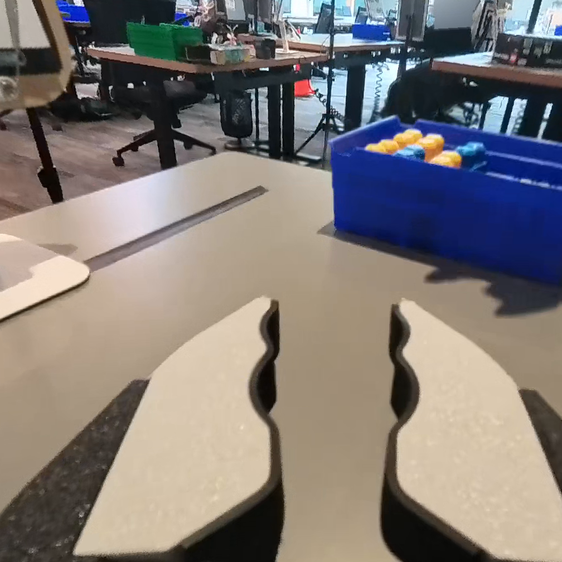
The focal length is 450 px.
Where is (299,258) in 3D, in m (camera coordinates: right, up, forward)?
(0.024, 0.022, 0.497)

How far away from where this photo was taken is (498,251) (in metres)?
0.459

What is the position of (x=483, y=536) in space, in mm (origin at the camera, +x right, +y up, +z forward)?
(29, -37, 58)

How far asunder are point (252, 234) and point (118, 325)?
0.215 metres

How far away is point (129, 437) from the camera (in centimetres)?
8.1

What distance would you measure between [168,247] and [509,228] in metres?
0.360

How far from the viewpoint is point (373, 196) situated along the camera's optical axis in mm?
513

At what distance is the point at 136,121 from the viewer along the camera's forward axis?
4.536 metres

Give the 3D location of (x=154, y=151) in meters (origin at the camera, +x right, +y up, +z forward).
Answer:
(-0.904, 0.928, 3.652)

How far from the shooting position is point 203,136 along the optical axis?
4.158 metres

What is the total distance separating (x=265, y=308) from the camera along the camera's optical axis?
0.120 metres

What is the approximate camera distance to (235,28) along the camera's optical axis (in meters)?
3.406

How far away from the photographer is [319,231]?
0.561m

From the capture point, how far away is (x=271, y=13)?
3671 mm
